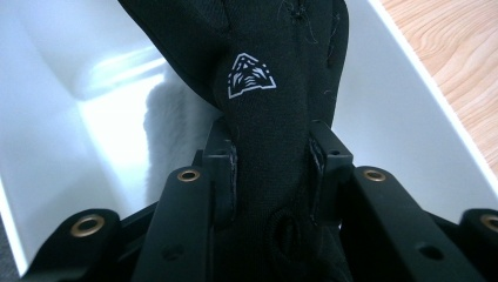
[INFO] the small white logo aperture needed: 1.6 cm
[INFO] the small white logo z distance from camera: 9.3 cm
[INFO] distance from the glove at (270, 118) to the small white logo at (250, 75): 1.8 cm
